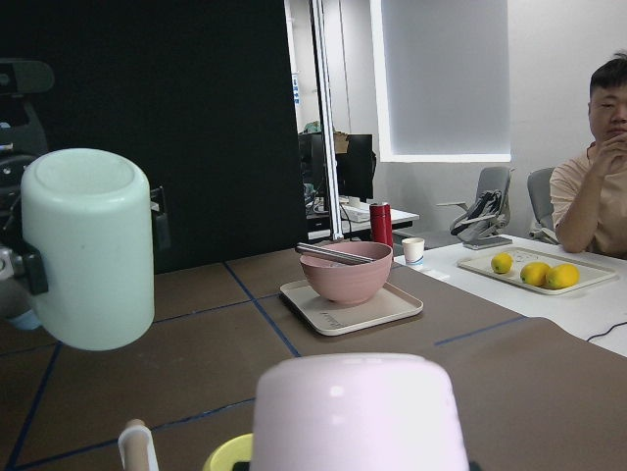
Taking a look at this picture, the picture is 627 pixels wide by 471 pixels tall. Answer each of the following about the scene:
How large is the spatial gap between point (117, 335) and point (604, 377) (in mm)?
603

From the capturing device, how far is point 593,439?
48.8cm

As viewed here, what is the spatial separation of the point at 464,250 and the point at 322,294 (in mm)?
856

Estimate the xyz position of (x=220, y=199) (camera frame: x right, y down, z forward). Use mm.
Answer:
(-289, -106, 1393)

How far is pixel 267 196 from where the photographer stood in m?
1.45

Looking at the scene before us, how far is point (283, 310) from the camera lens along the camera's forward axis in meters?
0.95

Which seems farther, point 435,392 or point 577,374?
point 577,374

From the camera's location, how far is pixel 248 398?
63.7 centimetres

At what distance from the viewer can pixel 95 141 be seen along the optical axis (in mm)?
1245

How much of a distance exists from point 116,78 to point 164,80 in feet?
0.41

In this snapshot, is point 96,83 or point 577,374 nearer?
point 577,374

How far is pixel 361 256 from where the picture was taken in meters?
0.94

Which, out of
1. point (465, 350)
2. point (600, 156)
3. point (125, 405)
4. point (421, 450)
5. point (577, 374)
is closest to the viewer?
point (421, 450)

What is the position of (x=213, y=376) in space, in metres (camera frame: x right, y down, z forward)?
(-0.159, 0.222, 0.708)

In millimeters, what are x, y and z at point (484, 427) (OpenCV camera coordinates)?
(197, 224, 526)

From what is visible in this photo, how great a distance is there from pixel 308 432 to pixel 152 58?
1.35 m

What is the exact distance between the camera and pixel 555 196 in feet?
5.24

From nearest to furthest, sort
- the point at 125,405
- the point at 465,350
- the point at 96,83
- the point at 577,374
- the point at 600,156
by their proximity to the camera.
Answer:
the point at 577,374 < the point at 125,405 < the point at 465,350 < the point at 96,83 < the point at 600,156

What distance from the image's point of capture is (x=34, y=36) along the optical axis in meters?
1.16

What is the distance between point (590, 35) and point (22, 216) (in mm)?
3011

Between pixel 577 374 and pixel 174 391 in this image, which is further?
pixel 174 391

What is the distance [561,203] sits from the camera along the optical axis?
1.55 metres

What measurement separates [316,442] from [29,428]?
2.236ft
